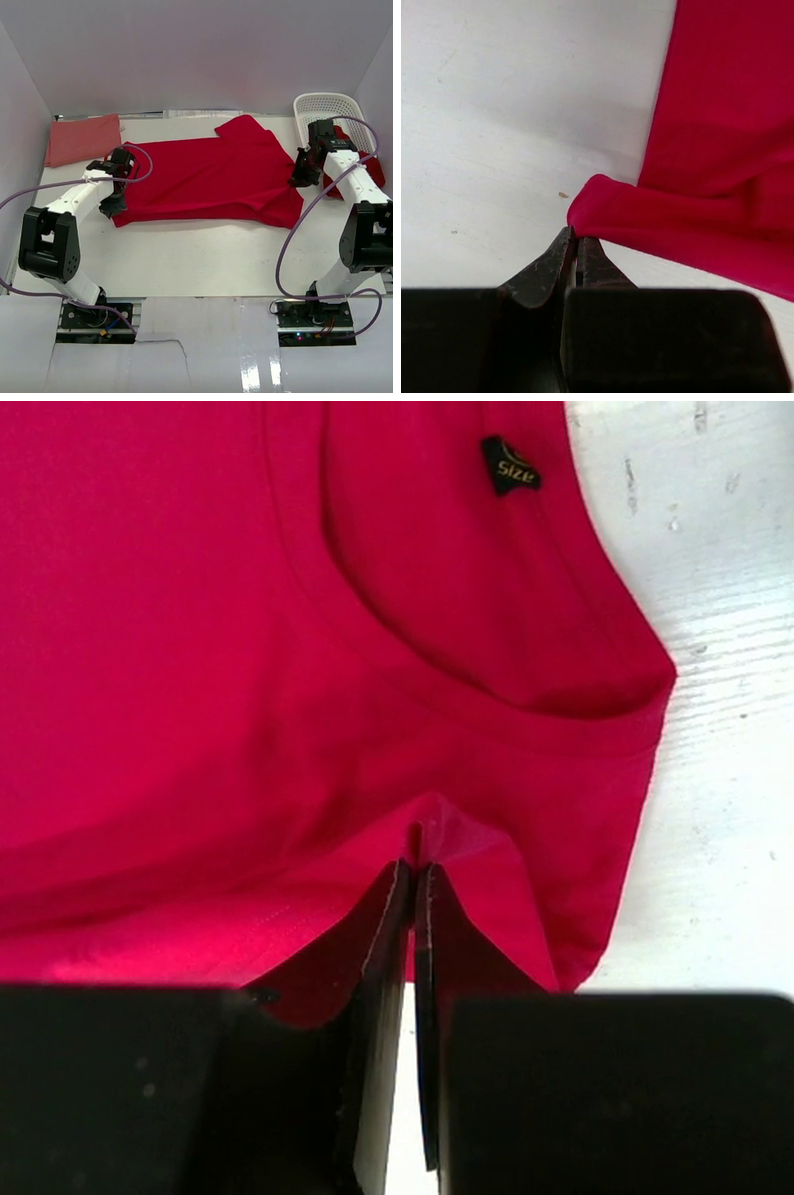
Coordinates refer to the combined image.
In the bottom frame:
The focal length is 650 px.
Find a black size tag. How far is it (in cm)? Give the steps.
Pixel: (508, 464)
Edge pixels: (504, 439), (518, 489)
Size in pixels = sqrt((518 - 504)^2 + (489 - 439)^2) = 52 px
Actual size: about 1.4 cm
Depth = focal length * actual size / size in pixels = 650 * 1.4 / 52 = 17.5 cm
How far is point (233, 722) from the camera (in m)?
0.257
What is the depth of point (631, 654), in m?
0.209
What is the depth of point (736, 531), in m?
0.191
